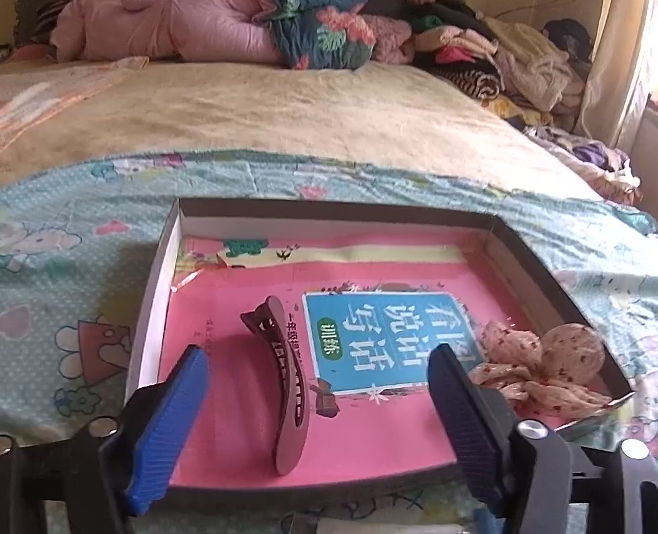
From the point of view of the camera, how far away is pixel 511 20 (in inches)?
73.43

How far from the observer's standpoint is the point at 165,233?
25.5 cm

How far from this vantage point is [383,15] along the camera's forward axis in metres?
1.646

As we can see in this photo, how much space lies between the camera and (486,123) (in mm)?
874

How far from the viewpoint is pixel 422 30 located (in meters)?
1.502

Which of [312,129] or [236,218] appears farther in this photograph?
[312,129]

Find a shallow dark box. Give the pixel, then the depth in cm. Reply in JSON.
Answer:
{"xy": [534, 265], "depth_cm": 30.9}

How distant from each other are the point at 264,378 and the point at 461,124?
2.607ft

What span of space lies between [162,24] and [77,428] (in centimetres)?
117.0

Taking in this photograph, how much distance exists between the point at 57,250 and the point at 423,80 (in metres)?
1.288

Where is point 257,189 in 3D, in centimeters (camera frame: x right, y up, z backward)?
(-7.5, 8.1, -39.3)

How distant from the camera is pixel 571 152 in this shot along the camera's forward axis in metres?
1.248

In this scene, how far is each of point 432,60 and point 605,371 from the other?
1.655 m

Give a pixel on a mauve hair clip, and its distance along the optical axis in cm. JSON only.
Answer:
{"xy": [289, 390], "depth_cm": 20.2}

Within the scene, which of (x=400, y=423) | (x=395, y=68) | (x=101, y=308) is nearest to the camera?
(x=400, y=423)

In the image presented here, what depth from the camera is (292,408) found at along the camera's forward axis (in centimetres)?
19.3

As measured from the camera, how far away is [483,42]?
1.405m

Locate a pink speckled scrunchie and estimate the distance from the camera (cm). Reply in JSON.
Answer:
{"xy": [541, 365], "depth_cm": 22.2}

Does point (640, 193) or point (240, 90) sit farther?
point (640, 193)

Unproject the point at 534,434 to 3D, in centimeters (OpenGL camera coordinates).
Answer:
(4.5, -3.7, -7.0)
